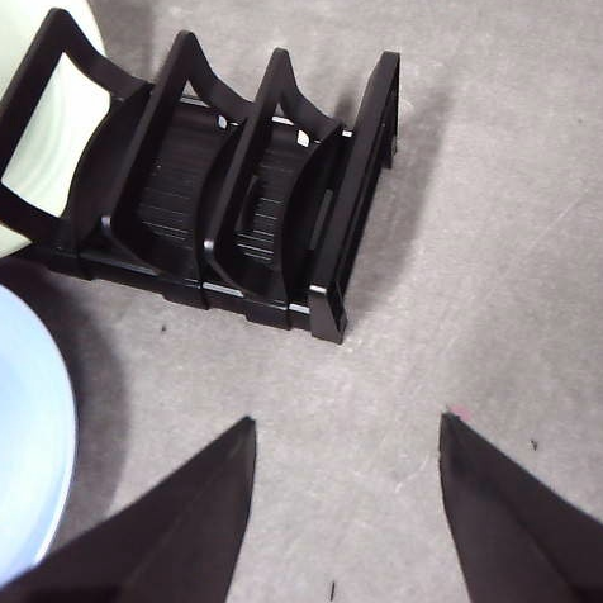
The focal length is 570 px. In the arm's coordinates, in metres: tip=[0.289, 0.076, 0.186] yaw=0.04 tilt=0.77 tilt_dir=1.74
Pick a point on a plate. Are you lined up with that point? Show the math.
Plate: pixel (0, 394)
Going straight down, the gripper lands at: (384, 490)
Offset right in the picture ≈ -0.191 m
Offset up in the picture ≈ 0.044 m
Picture right, in the arm's axes = (cos(yaw), sin(yaw)) = (cos(0.04), sin(0.04)) = (0.999, 0.040)
Picture up, in the arm's axes = (-sin(yaw), cos(yaw)) = (-0.040, 0.999)
Move = offset right × picture right + offset up × picture up = -0.191 × (0.999, 0.040) + 0.044 × (-0.040, 0.999) = (-0.193, 0.036) m
Target = tip + move = (0.289, 0.076) + (-0.193, 0.036) = (0.096, 0.112) m
Distance to move = √((-0.193)² + 0.036²) = 0.196 m
Lined up (within 0.02 m)? 0.196 ≥ 0.02, so no
